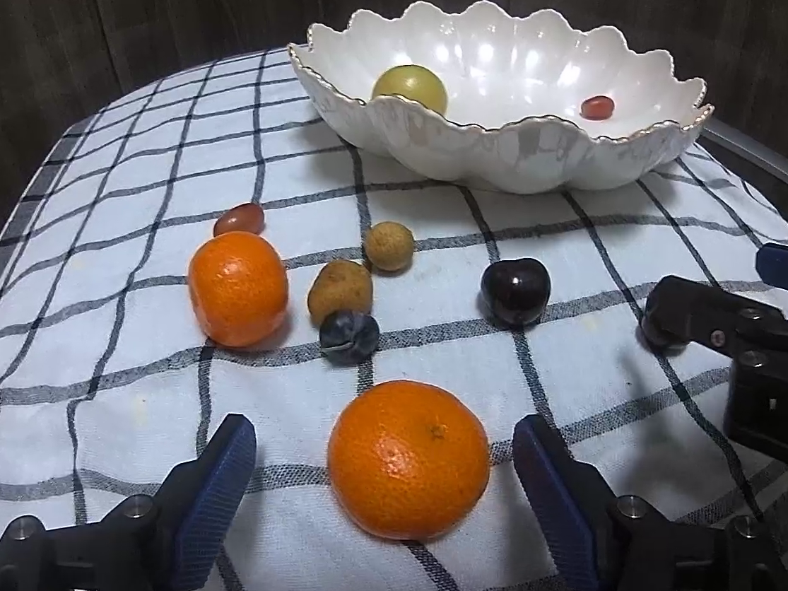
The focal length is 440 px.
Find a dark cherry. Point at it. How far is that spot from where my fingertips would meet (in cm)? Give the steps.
Where the fingertips would meet: pixel (382, 420), depth ~ 13.1 cm
Dark cherry: pixel (516, 287), depth ~ 16.0 cm
Forward = object depth - fingertip depth = 16.0 - 13.1 = 2.9 cm
Right of the fingertips ~ 5.1 cm
Down from the fingertips ~ -4.2 cm
Total distance = sqrt(forward**2 + right**2 + down**2) = sqrt(2.9**2 + 5.1**2 + (-4.2)**2) = 7.2 cm
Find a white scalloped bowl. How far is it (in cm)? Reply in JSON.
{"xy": [516, 79], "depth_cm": 33.2}
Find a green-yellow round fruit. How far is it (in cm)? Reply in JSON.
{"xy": [414, 83], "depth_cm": 23.3}
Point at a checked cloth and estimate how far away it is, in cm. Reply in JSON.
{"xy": [84, 379], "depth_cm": 15.8}
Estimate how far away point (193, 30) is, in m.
0.524
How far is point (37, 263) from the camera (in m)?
0.210
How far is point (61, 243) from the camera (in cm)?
22.1
